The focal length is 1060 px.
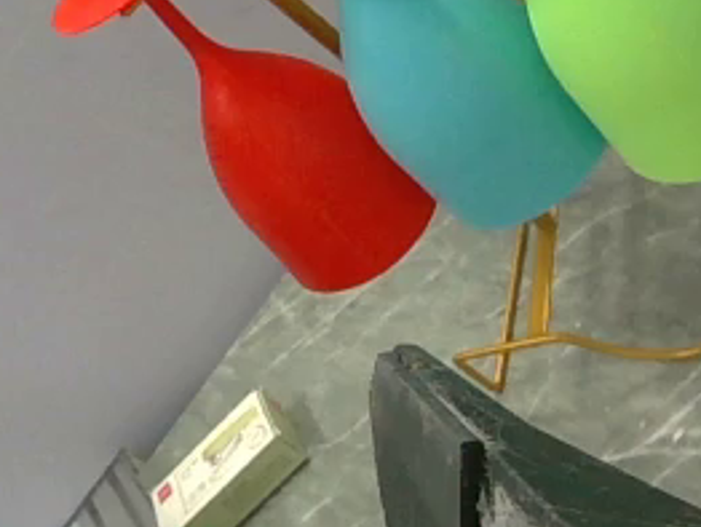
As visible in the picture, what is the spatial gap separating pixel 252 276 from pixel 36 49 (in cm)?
25.3

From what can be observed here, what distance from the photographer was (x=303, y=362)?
0.761 meters

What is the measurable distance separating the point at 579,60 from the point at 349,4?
0.277ft

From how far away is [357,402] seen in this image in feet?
2.298

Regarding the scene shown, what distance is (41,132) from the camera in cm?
72.8

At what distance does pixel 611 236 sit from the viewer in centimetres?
63.2

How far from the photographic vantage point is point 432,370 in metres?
0.130

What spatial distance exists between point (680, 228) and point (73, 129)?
40.8cm

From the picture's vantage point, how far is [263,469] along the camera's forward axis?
692 millimetres

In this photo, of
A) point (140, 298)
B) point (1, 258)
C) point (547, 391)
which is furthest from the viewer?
point (140, 298)

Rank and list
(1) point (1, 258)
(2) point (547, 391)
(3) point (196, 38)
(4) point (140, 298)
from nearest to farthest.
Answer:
(3) point (196, 38) → (2) point (547, 391) → (1) point (1, 258) → (4) point (140, 298)

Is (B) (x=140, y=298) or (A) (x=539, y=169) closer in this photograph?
(A) (x=539, y=169)

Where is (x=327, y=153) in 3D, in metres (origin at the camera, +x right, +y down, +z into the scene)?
(-0.011, -0.046, 0.441)

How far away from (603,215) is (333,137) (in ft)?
0.847

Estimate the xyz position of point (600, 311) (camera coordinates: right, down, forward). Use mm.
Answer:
(136, 26, 611)

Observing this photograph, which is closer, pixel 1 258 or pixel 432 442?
pixel 432 442

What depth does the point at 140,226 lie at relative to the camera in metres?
0.787

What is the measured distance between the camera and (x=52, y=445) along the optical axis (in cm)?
81.2

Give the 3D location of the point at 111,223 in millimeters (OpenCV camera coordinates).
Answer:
(-180, -30, 774)

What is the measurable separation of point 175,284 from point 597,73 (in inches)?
20.17

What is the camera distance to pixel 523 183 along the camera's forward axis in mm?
415

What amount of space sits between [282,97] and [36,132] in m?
0.352
